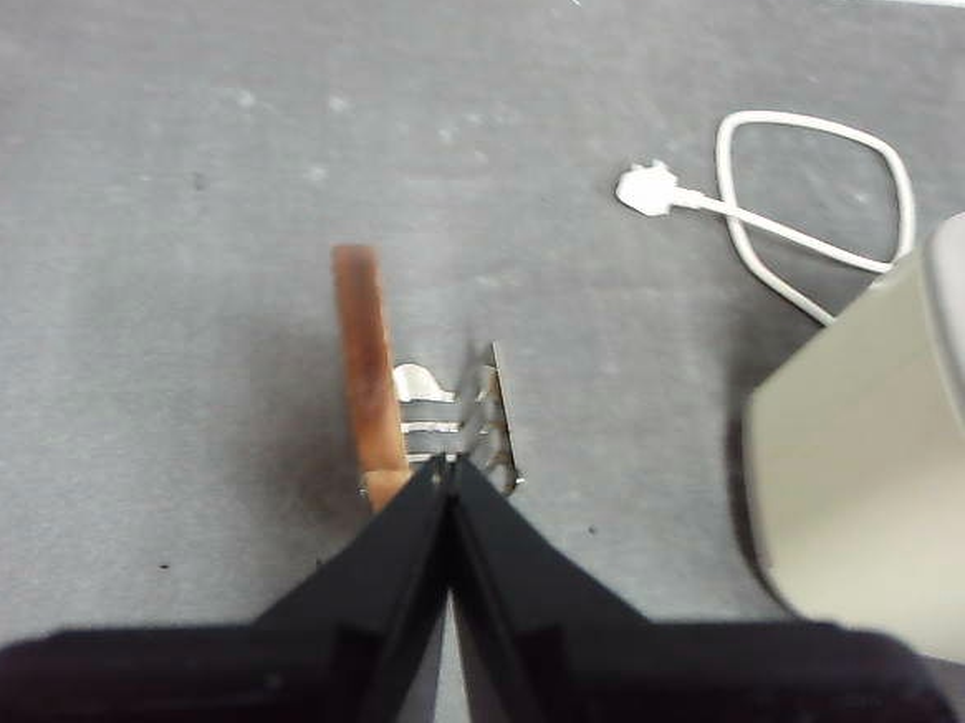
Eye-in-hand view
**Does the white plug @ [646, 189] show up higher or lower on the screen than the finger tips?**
higher

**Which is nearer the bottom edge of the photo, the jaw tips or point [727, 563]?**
point [727, 563]

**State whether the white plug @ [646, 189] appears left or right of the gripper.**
right

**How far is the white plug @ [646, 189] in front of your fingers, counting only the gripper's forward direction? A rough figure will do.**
0.43 meters

